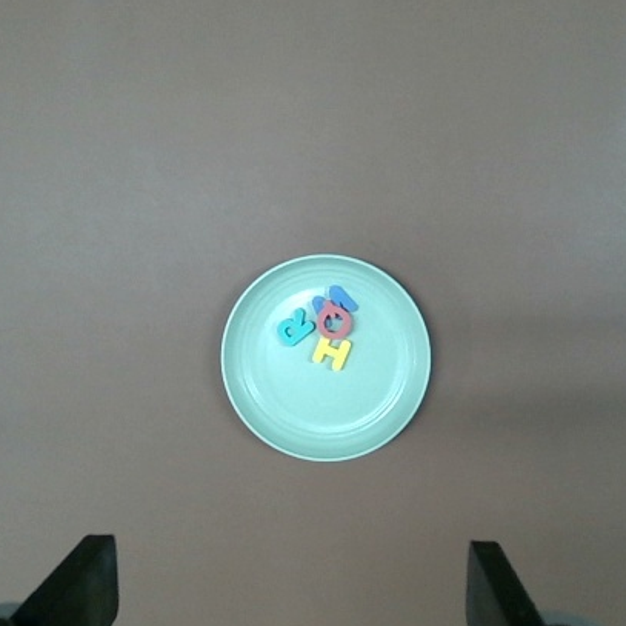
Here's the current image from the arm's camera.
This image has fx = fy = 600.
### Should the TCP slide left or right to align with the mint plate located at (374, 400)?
right

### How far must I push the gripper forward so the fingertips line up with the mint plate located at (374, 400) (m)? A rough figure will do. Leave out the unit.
0.43

